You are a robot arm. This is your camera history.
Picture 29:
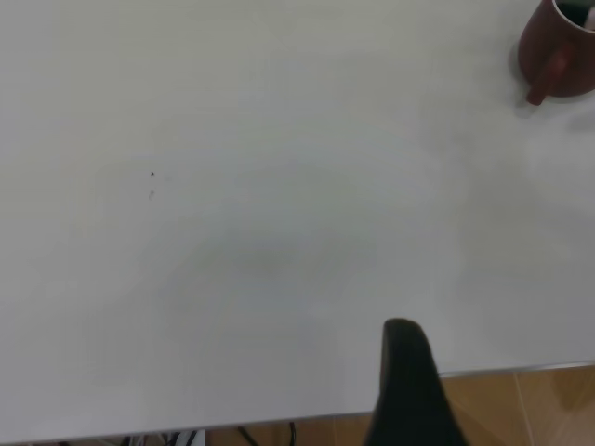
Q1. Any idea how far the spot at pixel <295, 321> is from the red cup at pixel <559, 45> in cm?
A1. 33.8 centimetres

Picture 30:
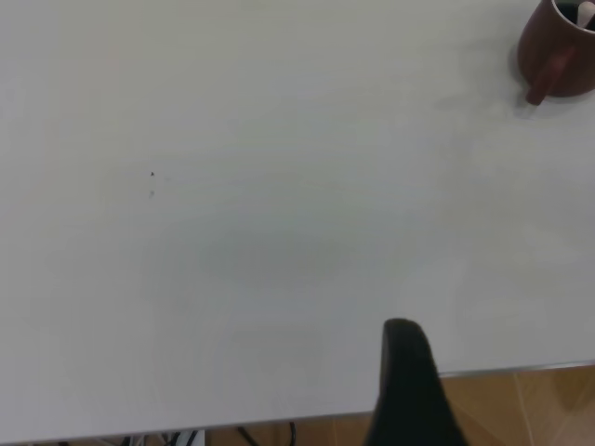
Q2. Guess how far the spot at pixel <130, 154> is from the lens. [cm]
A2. 55.2 centimetres

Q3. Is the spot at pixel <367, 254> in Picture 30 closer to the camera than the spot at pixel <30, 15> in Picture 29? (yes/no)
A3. Yes

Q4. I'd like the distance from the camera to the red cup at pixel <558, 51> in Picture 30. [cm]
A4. 51.5 centimetres

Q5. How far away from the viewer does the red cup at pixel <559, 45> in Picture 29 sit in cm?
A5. 51.1 centimetres

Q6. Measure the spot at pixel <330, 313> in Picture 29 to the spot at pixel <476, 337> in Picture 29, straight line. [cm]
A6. 12.3 centimetres

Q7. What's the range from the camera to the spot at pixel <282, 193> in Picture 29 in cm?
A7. 53.4 centimetres

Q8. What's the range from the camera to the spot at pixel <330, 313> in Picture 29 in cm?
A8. 48.5 centimetres

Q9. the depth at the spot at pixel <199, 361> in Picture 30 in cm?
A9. 46.9 centimetres

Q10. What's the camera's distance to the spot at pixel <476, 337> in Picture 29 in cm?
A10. 47.7 centimetres

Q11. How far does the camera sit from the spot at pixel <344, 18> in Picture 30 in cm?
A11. 62.5 centimetres

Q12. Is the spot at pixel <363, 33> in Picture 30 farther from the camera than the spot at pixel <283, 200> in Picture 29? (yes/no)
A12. Yes

